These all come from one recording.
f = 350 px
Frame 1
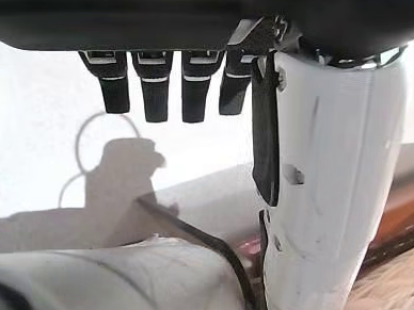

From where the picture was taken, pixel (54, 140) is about 13.9 in away.
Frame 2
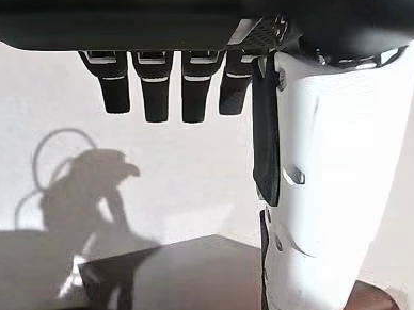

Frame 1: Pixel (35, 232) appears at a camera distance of 13.2 in.
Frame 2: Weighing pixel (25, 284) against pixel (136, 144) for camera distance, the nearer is pixel (25, 284).
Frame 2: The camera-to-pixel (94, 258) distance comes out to 15.1 in.
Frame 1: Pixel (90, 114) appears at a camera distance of 14.4 in.
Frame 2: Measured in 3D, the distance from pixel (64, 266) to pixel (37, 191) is 3.5 in.
